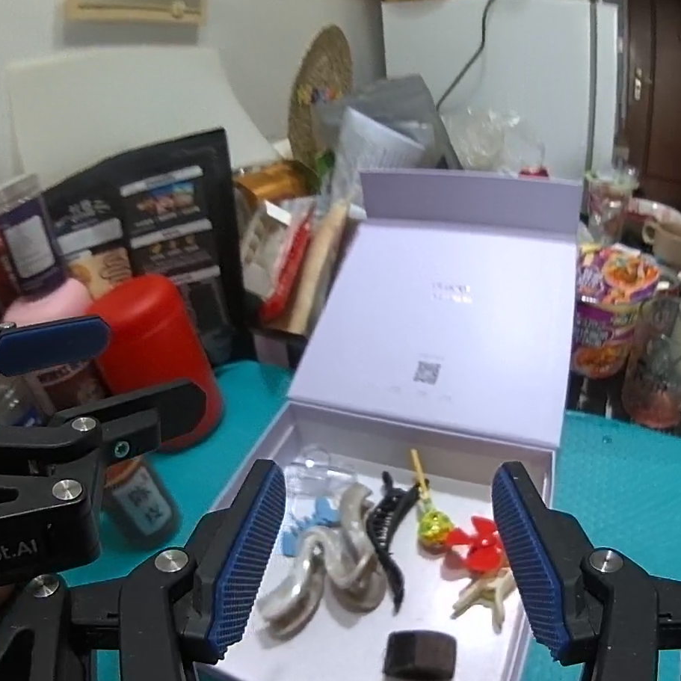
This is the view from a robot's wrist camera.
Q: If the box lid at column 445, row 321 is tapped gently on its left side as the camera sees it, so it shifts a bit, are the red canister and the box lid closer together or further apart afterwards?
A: Further apart
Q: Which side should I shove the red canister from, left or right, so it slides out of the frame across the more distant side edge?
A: Left
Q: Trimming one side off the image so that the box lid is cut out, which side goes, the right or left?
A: Right
